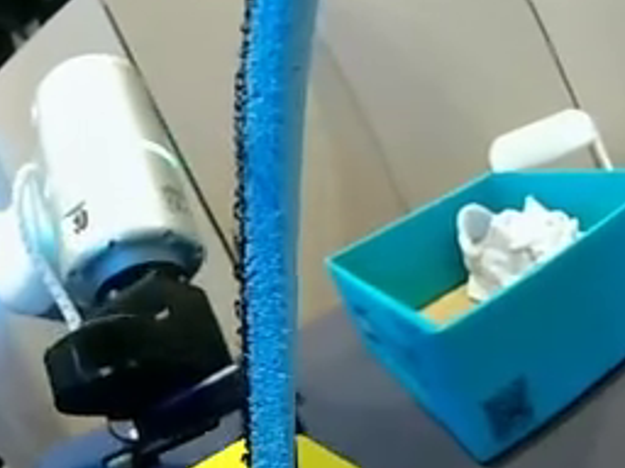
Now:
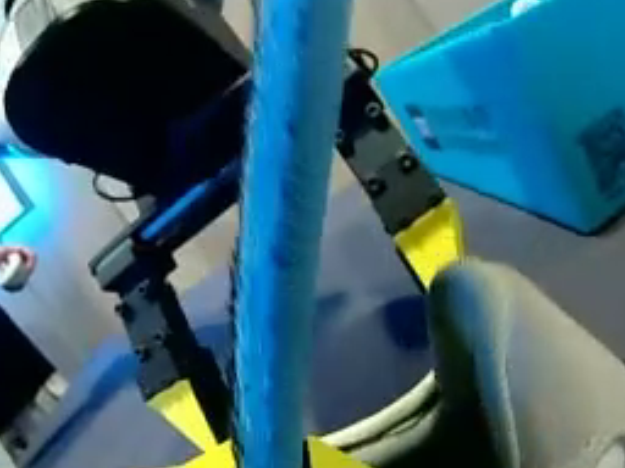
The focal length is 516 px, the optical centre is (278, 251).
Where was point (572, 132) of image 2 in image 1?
[479, 400]
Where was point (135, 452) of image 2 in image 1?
out of view
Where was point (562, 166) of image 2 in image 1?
[469, 420]
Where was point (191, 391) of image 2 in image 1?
out of view
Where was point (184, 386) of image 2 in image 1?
out of view
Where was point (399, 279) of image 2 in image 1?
hidden
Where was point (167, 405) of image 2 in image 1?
out of view
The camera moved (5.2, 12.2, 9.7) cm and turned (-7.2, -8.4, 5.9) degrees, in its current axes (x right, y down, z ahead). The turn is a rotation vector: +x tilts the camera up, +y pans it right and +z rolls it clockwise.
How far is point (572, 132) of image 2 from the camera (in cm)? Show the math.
In image 1: (479, 400)
Lens distortion: too large to triangulate
Depth by eye ≈ 26.1 cm
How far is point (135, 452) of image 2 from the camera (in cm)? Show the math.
In image 1: out of view, so can't triangulate
Depth by eye ≈ 41.6 cm
